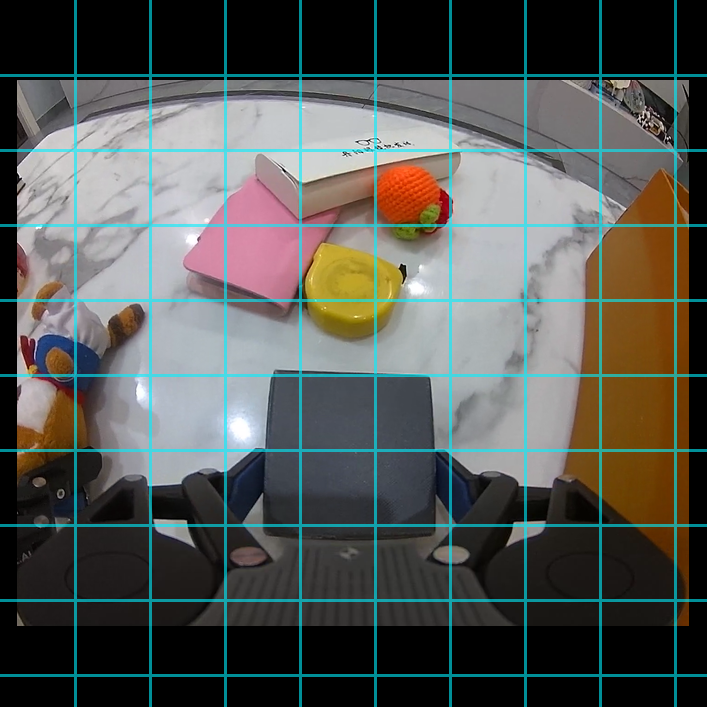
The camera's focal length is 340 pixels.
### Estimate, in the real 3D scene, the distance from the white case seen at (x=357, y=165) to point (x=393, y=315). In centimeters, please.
about 9.8 cm

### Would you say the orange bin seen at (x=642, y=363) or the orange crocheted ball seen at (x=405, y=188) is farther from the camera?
the orange crocheted ball

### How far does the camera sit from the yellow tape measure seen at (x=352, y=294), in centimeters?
about 18.1 cm

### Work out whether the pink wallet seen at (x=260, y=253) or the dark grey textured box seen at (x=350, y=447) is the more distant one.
the pink wallet

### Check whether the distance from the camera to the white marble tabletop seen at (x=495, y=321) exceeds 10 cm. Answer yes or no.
yes

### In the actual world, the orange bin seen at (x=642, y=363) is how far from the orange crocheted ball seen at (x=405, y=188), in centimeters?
about 16.4 cm

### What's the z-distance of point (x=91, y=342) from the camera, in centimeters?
about 15.1 cm

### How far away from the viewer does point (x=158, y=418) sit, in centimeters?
about 16.7 cm

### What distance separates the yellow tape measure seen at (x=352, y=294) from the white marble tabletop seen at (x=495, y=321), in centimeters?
about 9.3 cm

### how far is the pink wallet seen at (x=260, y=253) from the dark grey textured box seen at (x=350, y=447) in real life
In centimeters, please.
about 12.3 cm

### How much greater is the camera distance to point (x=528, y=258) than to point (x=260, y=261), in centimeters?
about 4.7 cm

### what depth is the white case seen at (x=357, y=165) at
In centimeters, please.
about 19.3 cm

